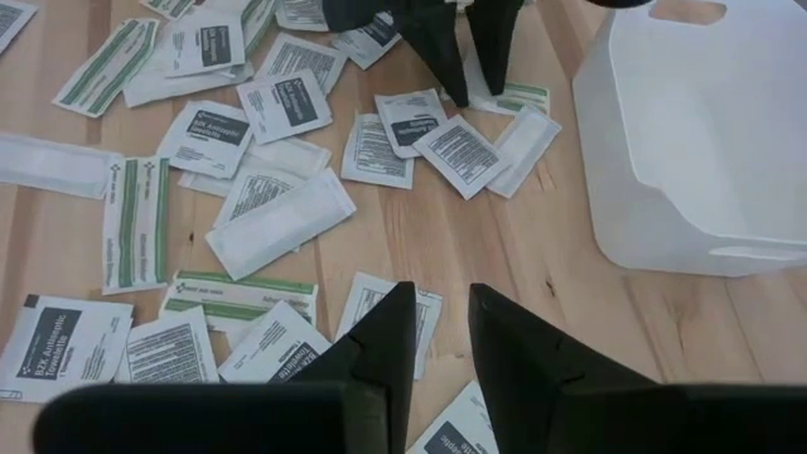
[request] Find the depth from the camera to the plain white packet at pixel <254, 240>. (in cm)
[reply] In camera coordinates, the plain white packet at pixel <254, 240> has a depth of 25.0 cm.
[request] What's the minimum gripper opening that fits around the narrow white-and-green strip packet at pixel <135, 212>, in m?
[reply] In reality, the narrow white-and-green strip packet at pixel <135, 212> is 0.035 m wide.
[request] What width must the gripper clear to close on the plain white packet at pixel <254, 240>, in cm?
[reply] To grasp the plain white packet at pixel <254, 240>, the gripper must open about 3.4 cm.
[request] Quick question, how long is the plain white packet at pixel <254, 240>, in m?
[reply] At full length, the plain white packet at pixel <254, 240> measures close to 0.086 m.
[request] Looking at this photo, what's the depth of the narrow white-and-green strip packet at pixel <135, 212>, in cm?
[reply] The narrow white-and-green strip packet at pixel <135, 212> appears at a camera distance of 24.7 cm.
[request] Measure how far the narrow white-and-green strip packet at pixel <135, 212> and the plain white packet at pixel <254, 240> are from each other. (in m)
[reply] The narrow white-and-green strip packet at pixel <135, 212> and the plain white packet at pixel <254, 240> sit about 0.073 m from each other.
